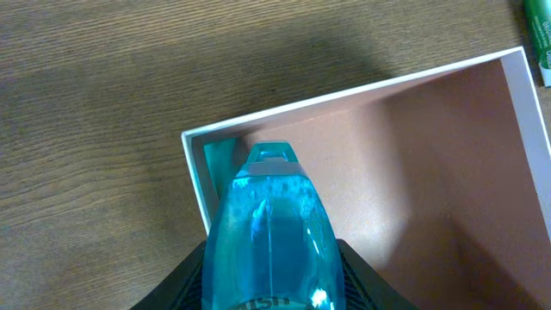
- the spot at pixel [366, 150] distance from viewpoint (mm): 242
- lens-to-spot at pixel [365, 148] distance (mm): 242
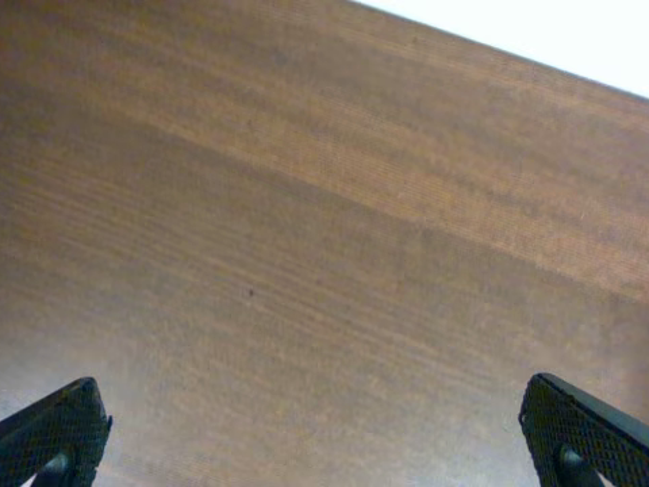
- the spot at pixel [118, 190] distance from viewpoint (mm): 338
- lens-to-spot at pixel [364, 401] distance (mm): 320
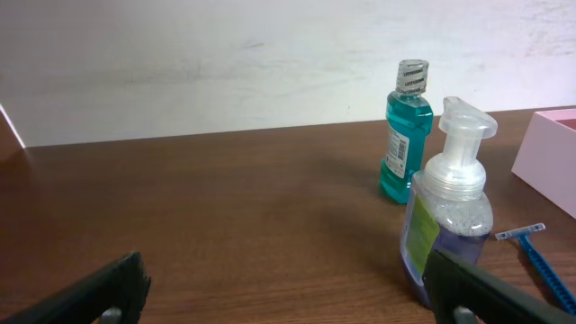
- the spot at pixel [335, 144] distance from viewpoint (mm): 550
- lens-to-spot at pixel [539, 115] distance (mm): 375
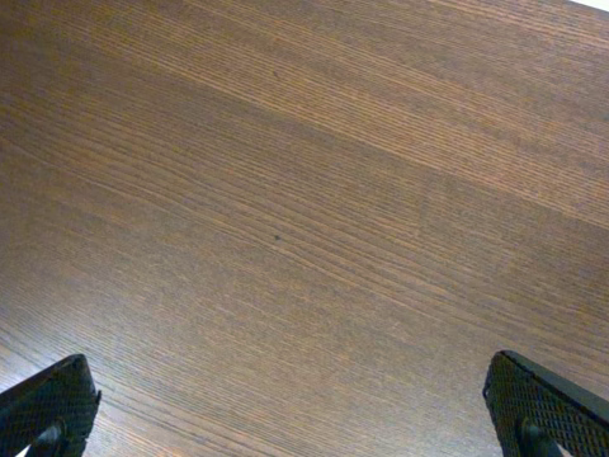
- the spot at pixel [102, 356] distance from viewpoint (mm): 333
- lens-to-spot at pixel [447, 244] distance (mm): 310
